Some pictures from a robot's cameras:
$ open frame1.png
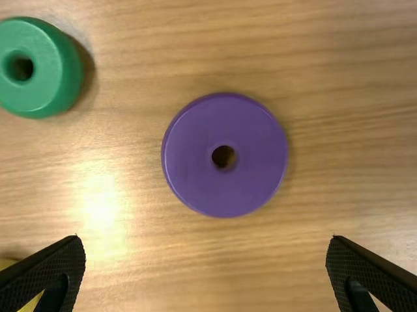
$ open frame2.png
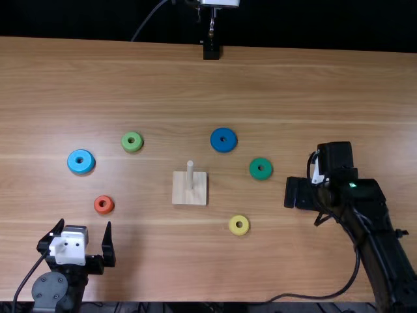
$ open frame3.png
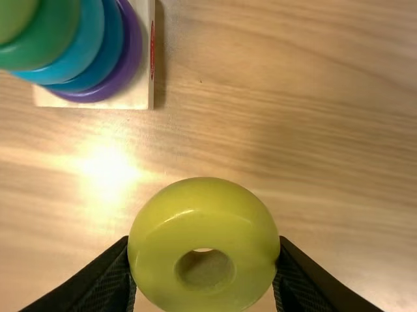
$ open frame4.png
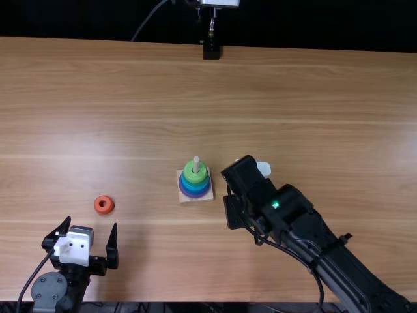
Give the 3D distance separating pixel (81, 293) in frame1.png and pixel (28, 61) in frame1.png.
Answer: 0.166 m
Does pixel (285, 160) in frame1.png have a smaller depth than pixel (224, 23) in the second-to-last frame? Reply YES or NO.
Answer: YES
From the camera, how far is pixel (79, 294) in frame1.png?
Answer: 0.189 m
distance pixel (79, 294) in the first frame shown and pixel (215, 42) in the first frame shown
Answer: 0.207 m
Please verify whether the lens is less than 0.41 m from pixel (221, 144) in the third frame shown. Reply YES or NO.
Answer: YES
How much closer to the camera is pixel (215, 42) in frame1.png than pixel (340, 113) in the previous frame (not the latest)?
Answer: 0.030 m
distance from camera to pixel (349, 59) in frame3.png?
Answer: 0.182 m
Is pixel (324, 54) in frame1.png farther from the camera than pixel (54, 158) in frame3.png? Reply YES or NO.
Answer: NO
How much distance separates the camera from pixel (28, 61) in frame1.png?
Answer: 0.149 m
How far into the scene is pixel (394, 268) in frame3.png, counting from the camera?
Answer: 0.206 m
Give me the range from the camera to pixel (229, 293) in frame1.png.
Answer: 0.187 m
